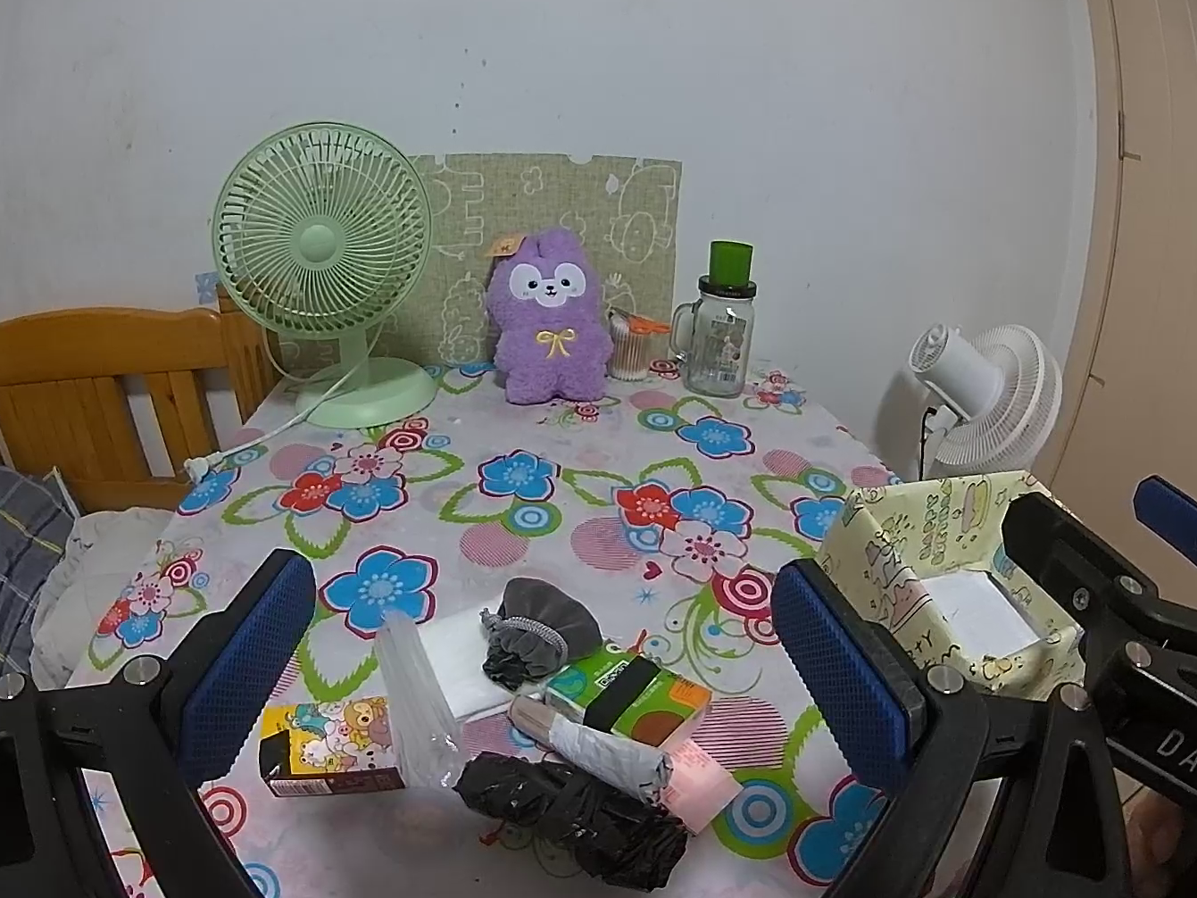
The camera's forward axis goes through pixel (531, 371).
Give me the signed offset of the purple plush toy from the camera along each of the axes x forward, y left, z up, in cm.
(63.4, -0.2, 11.4)
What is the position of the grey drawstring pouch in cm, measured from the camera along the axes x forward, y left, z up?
(26.8, -0.1, -12.0)
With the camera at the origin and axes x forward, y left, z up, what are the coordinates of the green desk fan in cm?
(45.2, 19.7, 16.5)
